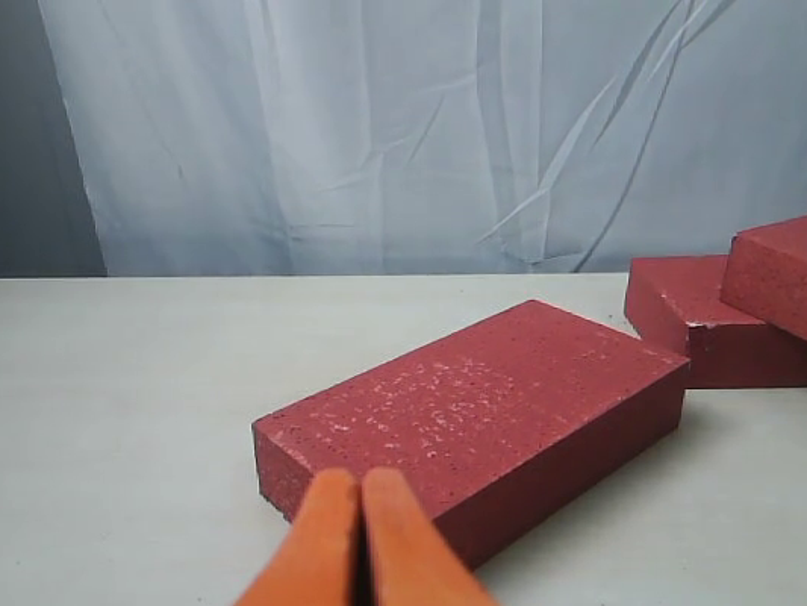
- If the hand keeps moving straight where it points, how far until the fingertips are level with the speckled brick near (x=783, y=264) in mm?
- 353 mm
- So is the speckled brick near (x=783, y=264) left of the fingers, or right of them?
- right
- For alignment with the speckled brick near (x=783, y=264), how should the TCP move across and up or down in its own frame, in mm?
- right: 267 mm; down: 54 mm
